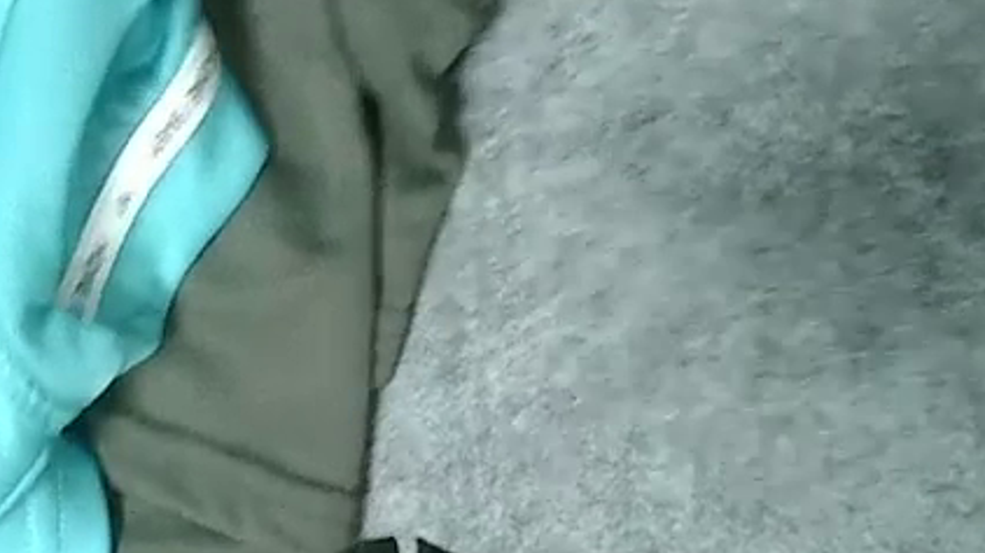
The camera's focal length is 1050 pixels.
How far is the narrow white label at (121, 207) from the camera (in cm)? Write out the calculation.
True size ≈ 6.5 cm
Opposite edges: (65, 309), (214, 43)
Apparent size = √((214 - 65)² + (309 - 43)²) = 305 px
Distance from the camera = focal length · true size / apparent size = 1050 · 6.5 / 305 = 22.4 cm
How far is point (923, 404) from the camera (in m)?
0.214
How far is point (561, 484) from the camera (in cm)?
23.1
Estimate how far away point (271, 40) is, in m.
0.227
